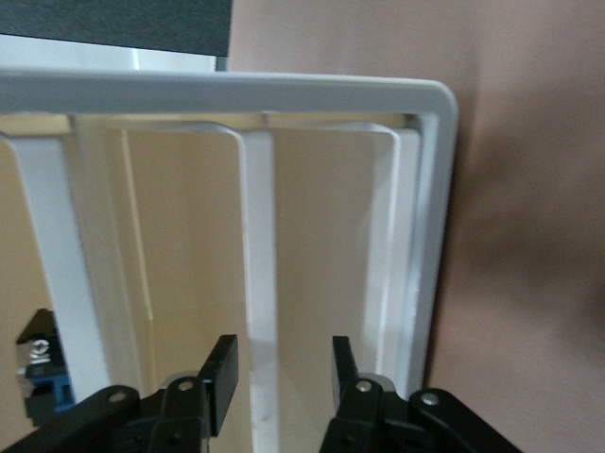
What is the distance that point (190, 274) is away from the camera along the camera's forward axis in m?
0.42

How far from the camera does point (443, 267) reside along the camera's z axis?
179 mm

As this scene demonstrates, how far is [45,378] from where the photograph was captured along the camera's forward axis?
152mm

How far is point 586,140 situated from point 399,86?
0.06 metres

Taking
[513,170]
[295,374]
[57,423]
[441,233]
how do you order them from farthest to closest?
1. [295,374]
2. [441,233]
3. [513,170]
4. [57,423]

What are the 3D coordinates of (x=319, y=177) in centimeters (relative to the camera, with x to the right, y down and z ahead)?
(0.9, -3.3, 23.2)

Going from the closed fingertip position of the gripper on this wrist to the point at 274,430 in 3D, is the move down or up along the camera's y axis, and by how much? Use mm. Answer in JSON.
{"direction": "down", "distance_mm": 29}

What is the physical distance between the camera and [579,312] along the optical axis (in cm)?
12.3

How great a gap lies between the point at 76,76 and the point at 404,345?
17.2 centimetres

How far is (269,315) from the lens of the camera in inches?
5.72

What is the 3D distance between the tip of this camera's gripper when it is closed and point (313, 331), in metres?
0.08

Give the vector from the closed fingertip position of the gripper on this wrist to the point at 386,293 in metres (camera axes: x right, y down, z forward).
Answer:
(0.049, -0.032, 0.010)

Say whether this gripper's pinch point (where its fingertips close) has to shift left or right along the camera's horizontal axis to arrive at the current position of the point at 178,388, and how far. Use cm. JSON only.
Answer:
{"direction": "left", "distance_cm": 3.0}

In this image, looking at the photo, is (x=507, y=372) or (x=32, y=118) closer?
(x=32, y=118)

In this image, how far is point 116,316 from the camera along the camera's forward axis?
148 millimetres

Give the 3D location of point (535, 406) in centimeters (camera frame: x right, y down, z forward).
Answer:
(8.9, 6.8, 14.0)

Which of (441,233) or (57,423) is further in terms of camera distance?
(441,233)

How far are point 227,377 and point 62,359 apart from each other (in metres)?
0.07

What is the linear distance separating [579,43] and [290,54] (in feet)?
0.83

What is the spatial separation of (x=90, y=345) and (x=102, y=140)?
0.08 meters

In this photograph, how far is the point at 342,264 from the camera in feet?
0.71

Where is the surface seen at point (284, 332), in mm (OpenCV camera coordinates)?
(-15, 74, 264)

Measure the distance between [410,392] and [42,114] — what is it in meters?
0.20

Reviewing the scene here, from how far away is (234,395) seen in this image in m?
0.23

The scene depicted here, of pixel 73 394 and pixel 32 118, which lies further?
pixel 73 394

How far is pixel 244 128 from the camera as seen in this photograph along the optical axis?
0.12 meters

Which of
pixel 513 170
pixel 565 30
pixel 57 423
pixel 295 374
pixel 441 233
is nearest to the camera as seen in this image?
pixel 57 423
